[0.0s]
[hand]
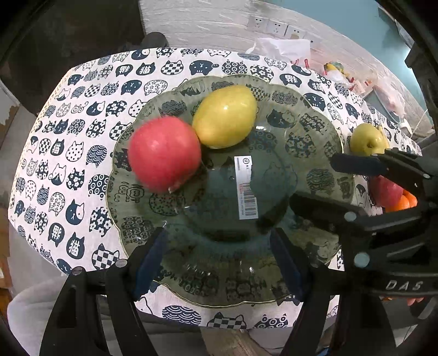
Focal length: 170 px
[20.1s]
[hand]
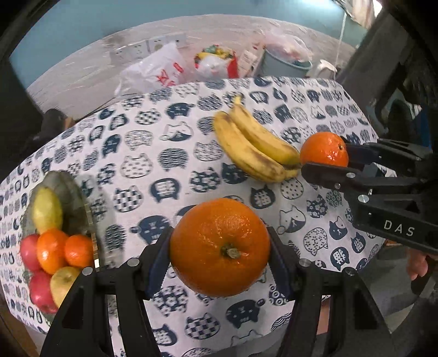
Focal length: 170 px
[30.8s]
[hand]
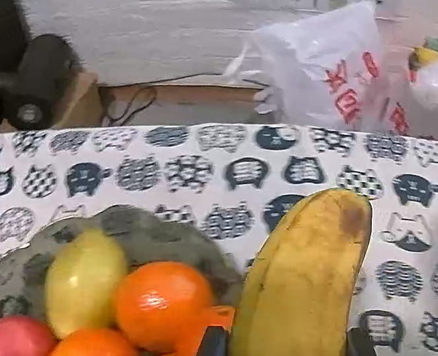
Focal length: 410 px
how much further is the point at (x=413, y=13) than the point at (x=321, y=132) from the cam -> roughly 37 cm
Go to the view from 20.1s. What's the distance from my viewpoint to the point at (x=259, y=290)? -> roughly 17 cm
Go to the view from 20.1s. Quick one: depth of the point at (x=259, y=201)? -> roughly 22 cm
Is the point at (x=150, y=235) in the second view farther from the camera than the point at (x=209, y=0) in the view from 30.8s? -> no
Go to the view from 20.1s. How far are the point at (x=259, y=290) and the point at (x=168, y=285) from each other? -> roughly 11 cm
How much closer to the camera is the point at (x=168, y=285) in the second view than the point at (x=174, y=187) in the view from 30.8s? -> 19 cm
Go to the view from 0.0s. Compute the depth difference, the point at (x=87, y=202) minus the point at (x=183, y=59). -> roughly -6 cm
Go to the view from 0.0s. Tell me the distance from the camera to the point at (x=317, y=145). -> roughly 19 cm
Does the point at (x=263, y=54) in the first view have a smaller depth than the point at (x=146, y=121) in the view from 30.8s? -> yes
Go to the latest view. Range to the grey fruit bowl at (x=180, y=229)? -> roughly 28 cm
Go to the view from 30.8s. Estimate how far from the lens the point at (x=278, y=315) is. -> roughly 11 cm
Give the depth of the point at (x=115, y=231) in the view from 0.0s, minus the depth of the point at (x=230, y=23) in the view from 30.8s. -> -68 cm
